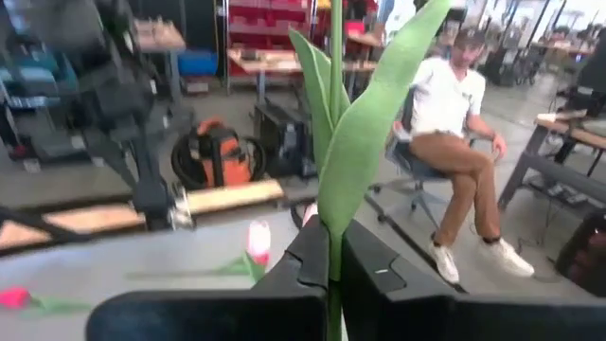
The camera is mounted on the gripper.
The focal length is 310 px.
Operator: does the camera sit more than 300 centimetres from the chair at x=428, y=172
Answer in JSON.
Robot: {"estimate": false}
Operator: Work out how far the spot at x=505, y=125 is from the broad leaf at x=372, y=133. (in centimeters) A rough figure will do. Answer in JSON.
Robot: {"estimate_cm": 513}
Operator: Range to the spot at x=13, y=82 in centimeters? A rough figure will do. Answer in JSON.
Robot: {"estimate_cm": 202}
Operator: Distance of the broad leaf at x=372, y=133 from the lens in centimeters? A rough figure will do. Answer in JSON.
Robot: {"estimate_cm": 9}
Operator: Could you tell me how far apart the spot at x=574, y=208 and the spot at x=515, y=162 really are in centimeters? A rough figure will do. Answer in JSON.
Robot: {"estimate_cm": 125}
